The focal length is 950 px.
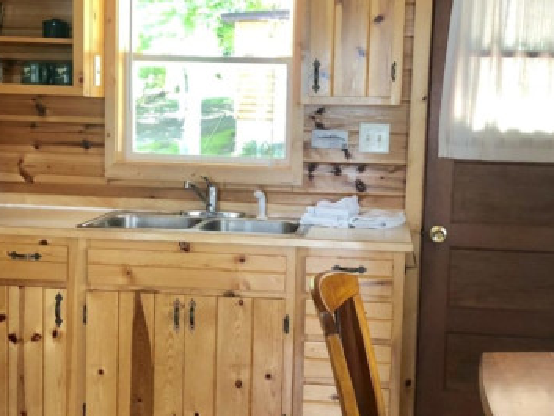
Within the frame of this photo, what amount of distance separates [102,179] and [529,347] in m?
1.91

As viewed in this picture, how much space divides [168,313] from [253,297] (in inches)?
12.5

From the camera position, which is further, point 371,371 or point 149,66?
point 149,66

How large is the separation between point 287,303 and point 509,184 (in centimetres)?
111

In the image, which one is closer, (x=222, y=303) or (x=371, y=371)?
(x=371, y=371)

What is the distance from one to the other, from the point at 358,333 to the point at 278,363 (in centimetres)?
146

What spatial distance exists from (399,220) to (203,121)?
94cm

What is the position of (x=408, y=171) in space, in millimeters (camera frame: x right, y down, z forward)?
(538, -147, 3897)

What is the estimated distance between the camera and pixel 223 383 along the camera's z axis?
3466 mm

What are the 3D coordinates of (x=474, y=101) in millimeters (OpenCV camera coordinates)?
(795, -428, 3843)

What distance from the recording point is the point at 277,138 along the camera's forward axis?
157 inches

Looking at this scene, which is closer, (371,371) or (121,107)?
(371,371)

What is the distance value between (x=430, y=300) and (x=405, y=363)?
28cm

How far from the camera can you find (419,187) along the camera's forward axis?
3.90 metres

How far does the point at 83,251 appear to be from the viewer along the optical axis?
11.5 ft

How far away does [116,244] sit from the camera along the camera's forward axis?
3469 mm

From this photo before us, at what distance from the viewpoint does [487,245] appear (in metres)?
3.92

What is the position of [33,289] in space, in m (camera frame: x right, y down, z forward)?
(-0.90, 0.30, 3.53)

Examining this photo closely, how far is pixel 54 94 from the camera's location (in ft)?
12.8

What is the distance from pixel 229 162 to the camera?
4011mm

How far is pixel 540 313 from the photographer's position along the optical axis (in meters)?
3.90
